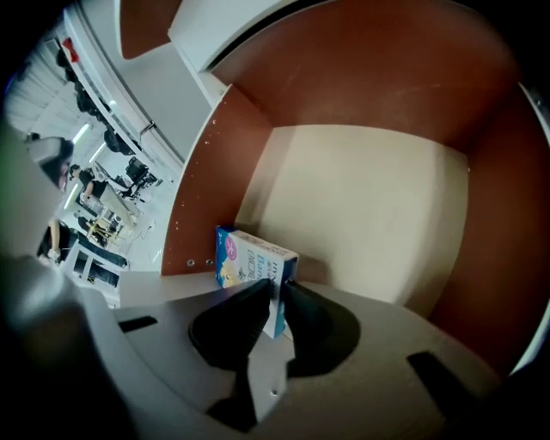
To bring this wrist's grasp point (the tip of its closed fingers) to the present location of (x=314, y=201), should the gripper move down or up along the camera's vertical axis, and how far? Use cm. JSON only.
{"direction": "up", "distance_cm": 7.0}

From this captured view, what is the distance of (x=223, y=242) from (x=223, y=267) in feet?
0.108

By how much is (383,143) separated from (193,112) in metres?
0.589

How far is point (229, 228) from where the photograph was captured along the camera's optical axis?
0.152 m

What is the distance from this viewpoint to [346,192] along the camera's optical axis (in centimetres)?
12.7

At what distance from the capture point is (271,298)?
106 mm

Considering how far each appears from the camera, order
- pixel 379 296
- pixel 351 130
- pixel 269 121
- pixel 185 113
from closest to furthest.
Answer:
pixel 379 296
pixel 351 130
pixel 269 121
pixel 185 113

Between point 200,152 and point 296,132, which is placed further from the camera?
point 296,132

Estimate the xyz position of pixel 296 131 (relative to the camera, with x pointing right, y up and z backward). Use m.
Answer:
(0.031, 0.127, -0.174)

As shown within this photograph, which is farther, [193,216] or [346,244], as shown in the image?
[193,216]

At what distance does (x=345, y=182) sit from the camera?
0.421ft

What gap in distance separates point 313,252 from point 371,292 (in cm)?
7.4

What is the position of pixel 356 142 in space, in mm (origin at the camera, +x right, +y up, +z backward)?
(94, 86, -125)

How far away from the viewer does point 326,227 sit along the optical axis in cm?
13.5

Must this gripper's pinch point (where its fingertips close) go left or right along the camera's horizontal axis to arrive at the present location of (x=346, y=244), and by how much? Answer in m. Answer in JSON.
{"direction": "right", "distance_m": 0.079}

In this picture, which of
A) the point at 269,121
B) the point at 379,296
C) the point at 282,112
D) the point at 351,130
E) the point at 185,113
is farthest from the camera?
the point at 185,113

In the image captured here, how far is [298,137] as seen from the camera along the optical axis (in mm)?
170

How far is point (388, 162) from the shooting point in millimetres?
105

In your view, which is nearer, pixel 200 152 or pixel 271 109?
pixel 200 152

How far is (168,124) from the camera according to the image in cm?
31.7

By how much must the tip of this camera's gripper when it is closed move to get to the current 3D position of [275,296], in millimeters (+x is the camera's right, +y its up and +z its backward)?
(7, -17, 2)

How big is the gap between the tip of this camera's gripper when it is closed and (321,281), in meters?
0.063

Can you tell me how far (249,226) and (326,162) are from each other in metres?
0.138

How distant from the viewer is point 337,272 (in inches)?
4.77

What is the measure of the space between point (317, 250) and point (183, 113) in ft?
1.954

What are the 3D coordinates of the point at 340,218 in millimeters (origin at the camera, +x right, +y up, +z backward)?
(68, -2, -127)

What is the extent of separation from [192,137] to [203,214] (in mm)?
442
